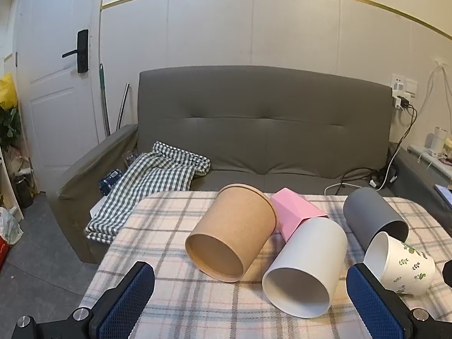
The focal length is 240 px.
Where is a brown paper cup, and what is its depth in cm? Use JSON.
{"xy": [231, 232], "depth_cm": 23.0}
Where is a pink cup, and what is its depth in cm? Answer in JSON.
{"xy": [295, 211], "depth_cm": 29.3}
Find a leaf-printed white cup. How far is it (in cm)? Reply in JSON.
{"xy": [401, 266], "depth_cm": 20.9}
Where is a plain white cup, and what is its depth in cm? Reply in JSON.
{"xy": [306, 268], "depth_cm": 19.1}
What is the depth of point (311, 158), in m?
0.969
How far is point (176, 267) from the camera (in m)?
0.272
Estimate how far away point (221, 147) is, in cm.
97.0
